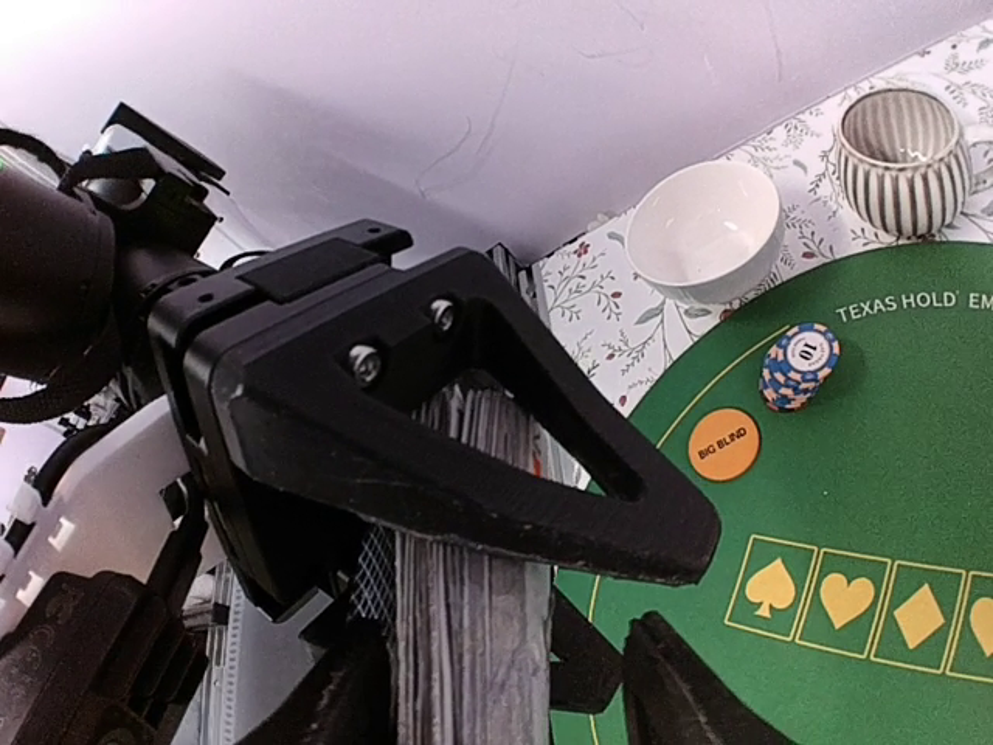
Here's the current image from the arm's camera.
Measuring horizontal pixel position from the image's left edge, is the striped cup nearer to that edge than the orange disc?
No.
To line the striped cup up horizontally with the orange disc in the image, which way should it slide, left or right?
Left.
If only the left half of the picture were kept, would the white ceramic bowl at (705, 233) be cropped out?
Yes.
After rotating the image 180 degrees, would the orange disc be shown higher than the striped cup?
Yes.
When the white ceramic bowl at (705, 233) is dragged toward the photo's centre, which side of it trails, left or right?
Right.
